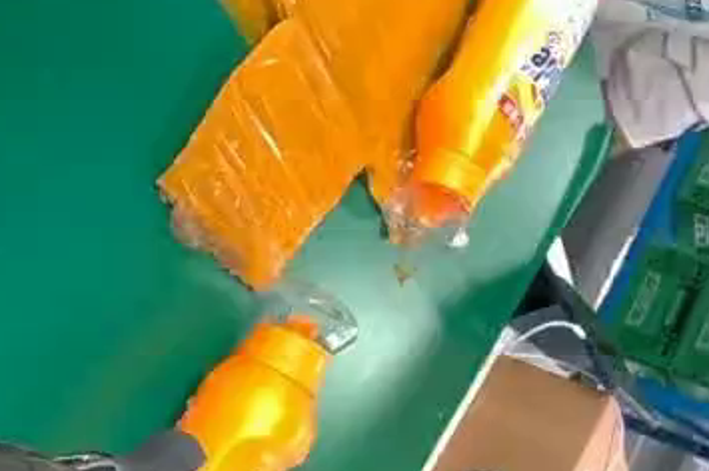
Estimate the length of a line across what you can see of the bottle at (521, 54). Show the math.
True size ≈ 7.2 cm
Edges: (467, 26), (559, 74)
Size in the image = √((559 − 467)² + (74 − 26)²) = 104 px
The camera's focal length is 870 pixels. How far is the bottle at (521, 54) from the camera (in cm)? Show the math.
Depth = focal length × true size ÷ size in the image = 870 × 7.2 ÷ 104 = 60.2 cm
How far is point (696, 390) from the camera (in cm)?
242.1
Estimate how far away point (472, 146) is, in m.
0.56
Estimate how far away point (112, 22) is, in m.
0.39
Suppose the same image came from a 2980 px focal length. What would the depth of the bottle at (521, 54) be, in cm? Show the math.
Depth = focal length × true size ÷ size in the image = 2980 × 7.2 ÷ 104 = 206.3 cm
